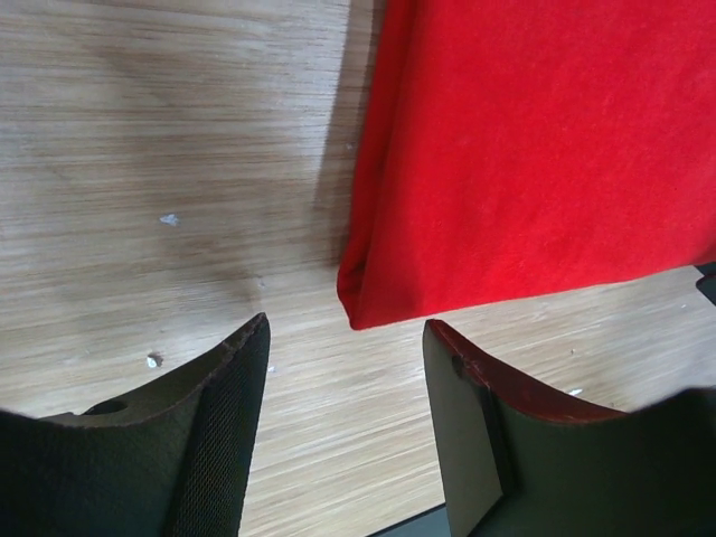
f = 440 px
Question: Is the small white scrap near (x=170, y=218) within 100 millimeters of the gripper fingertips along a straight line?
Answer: yes

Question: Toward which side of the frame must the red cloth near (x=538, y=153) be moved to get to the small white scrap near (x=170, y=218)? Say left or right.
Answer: left

